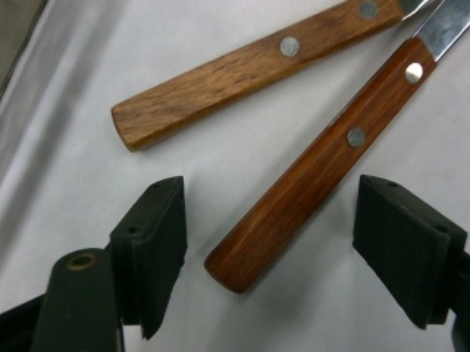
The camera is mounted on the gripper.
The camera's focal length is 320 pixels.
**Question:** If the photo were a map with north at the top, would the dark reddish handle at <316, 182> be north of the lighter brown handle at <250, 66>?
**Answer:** No.

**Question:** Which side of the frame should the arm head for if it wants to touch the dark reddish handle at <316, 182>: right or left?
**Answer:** Right.

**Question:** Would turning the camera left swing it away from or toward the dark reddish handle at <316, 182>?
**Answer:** Away from.

